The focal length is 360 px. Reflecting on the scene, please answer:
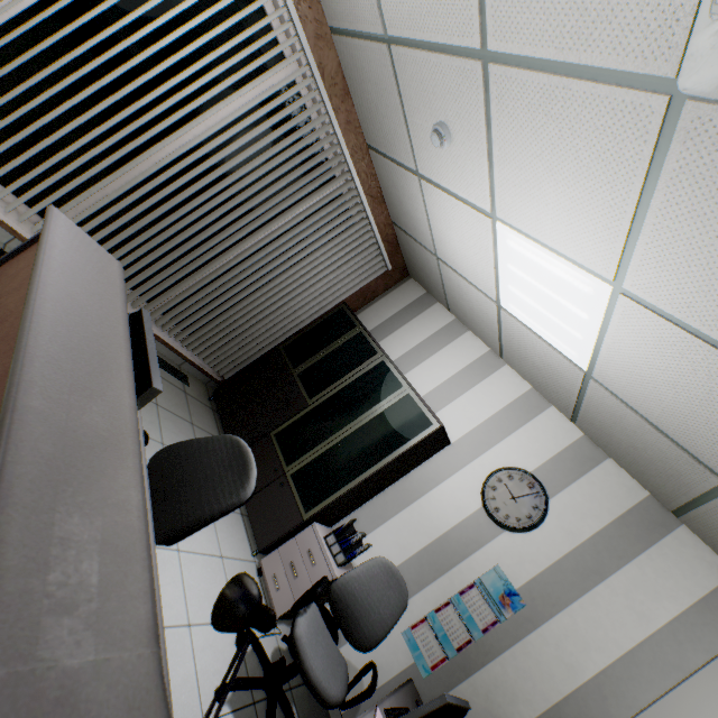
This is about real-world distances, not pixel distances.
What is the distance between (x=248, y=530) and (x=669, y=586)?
361 centimetres

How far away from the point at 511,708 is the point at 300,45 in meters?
5.52

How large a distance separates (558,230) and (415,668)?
353 centimetres

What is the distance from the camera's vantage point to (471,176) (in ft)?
8.41

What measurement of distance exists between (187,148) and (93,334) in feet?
8.68

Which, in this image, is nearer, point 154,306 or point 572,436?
point 572,436

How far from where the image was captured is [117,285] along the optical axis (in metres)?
1.51

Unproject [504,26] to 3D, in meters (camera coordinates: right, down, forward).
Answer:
(0.67, -1.54, 1.66)

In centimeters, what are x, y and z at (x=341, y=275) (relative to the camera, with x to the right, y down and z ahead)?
(-23, -109, 470)

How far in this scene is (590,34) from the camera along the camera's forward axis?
1.37 meters

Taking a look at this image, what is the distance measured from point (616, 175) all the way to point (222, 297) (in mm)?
3717

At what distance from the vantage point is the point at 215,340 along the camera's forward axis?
4426 millimetres

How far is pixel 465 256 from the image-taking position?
3412mm

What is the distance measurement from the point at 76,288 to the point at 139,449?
2.09ft

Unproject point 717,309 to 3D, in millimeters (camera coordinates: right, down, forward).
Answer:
(1577, -220, 1579)

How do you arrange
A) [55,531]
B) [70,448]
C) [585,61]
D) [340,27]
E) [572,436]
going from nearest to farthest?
[55,531] → [70,448] → [585,61] → [340,27] → [572,436]

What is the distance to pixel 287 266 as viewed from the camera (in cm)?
423

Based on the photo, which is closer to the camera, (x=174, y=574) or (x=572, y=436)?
(x=174, y=574)

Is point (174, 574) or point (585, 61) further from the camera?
point (174, 574)

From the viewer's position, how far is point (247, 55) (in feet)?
9.34

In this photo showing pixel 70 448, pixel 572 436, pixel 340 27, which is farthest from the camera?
pixel 572 436

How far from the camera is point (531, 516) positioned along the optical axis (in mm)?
3230

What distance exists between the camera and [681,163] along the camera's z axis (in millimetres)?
1361
